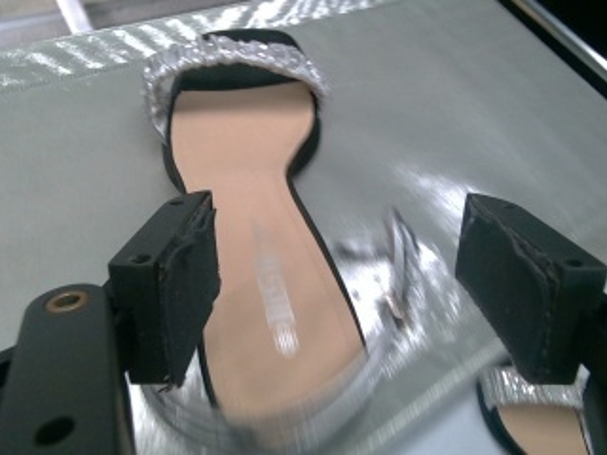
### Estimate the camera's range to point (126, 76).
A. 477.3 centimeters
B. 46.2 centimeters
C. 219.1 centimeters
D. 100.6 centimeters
B

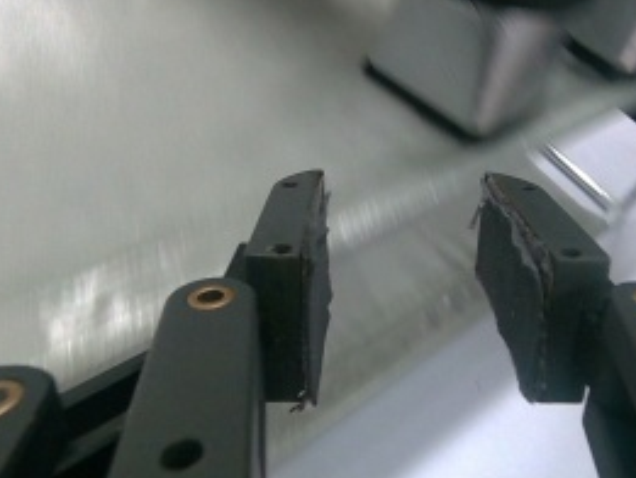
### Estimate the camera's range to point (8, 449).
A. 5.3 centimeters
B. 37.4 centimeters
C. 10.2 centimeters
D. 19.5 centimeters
A

